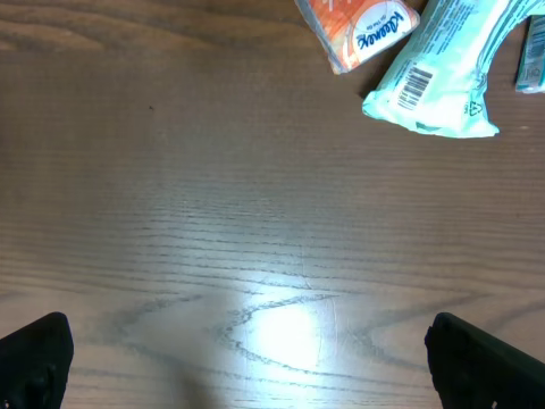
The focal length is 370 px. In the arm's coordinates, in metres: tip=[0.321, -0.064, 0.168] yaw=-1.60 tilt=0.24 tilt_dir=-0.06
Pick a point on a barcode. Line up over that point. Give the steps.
Barcode: pixel (418, 77)
Spot straight below the gripper: (243, 198)
Offset right in the picture: about 0.103 m
Offset up in the picture: about 0.082 m
Picture right, in the arm's axes = (cos(yaw), sin(yaw)) = (cos(-1.60), sin(-1.60)) = (-0.029, -1.000)
Picture up, in the arm's axes = (-sin(yaw), cos(yaw)) = (1.000, -0.029)
Move = offset right * picture right + offset up * picture up = 0.103 * (-0.029, -1.000) + 0.082 * (1.000, -0.029) = (0.079, -0.105) m
Goal = tip + move = (0.321, -0.064) + (0.079, -0.105) = (0.400, -0.169) m
Distance to move = sqrt(0.079^2 + (-0.105)^2) = 0.131 m
Lined up before moving (within 0.02 m)? 0.131 >= 0.02, so no
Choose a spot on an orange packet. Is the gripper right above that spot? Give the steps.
Orange packet: pixel (358, 26)
Spot straight below the gripper: (243, 198)
Offset right in the picture: about 0.064 m
Offset up in the picture: about 0.109 m
Picture right, in the arm's axes = (cos(yaw), sin(yaw)) = (cos(-1.60), sin(-1.60)) = (-0.029, -1.000)
Picture up, in the arm's axes = (-sin(yaw), cos(yaw)) = (1.000, -0.029)
Move = offset right * picture right + offset up * picture up = 0.064 * (-0.029, -1.000) + 0.109 * (1.000, -0.029) = (0.107, -0.067) m
Goal = tip + move = (0.321, -0.064) + (0.107, -0.067) = (0.428, -0.131) m
Distance to move = sqrt(0.107^2 + (-0.067)^2) = 0.126 m
Lined up (within 0.02 m)? 0.126 >= 0.02, so no
